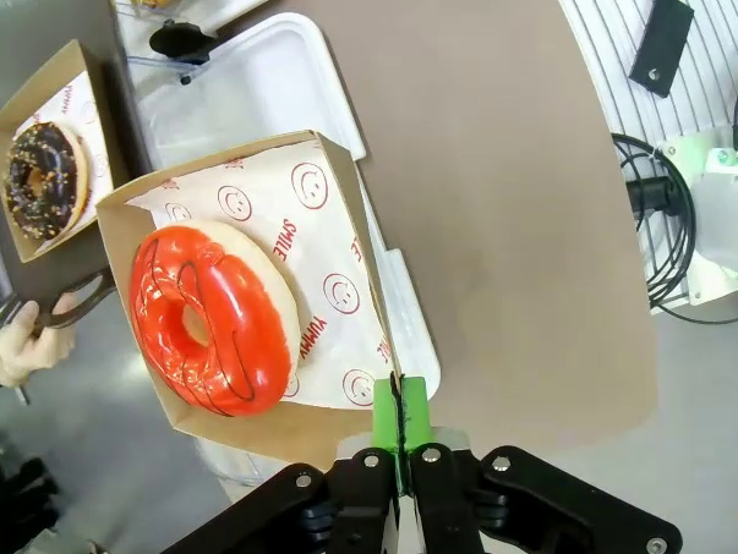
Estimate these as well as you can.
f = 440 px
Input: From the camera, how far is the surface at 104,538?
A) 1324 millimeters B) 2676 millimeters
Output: B
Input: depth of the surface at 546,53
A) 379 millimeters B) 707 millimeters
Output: A
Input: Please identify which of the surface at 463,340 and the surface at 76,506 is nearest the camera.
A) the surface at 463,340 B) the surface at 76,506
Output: A
